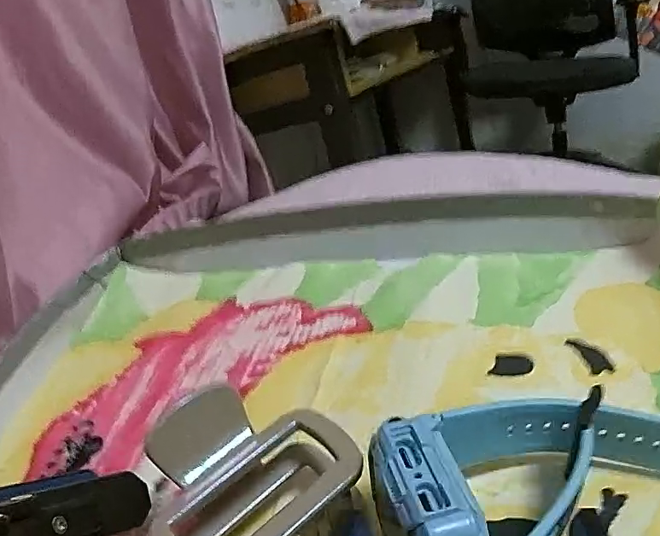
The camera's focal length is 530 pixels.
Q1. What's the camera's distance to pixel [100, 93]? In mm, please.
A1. Depth: 741mm.

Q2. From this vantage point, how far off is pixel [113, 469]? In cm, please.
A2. 19.5cm, roughly.

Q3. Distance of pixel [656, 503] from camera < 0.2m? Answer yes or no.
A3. Yes.

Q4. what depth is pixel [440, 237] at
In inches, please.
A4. I'd say 11.0in.

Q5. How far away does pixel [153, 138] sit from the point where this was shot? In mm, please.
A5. I'd say 854mm.

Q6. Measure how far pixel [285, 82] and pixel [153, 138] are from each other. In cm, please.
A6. Around 25.6cm, point to point.

